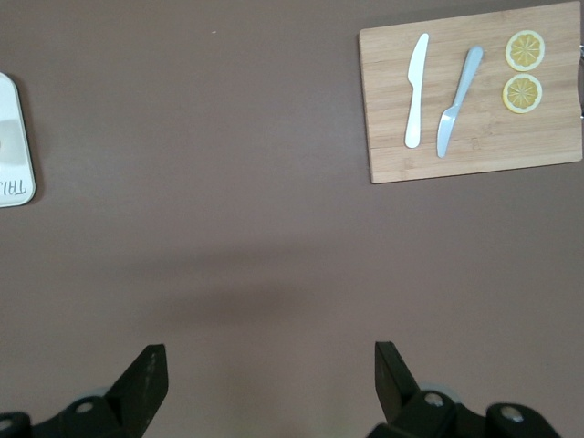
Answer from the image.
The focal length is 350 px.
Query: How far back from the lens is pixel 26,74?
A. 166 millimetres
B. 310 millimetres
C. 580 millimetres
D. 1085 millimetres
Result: C
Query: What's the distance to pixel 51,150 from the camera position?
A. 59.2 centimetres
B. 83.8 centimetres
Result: A
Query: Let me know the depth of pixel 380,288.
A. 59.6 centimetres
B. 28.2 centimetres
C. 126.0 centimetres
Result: A
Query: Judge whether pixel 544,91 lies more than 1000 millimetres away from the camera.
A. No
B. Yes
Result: A
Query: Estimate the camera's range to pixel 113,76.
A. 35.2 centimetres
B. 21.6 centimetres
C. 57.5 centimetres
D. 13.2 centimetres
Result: C
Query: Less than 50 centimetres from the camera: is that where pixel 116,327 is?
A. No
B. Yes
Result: A
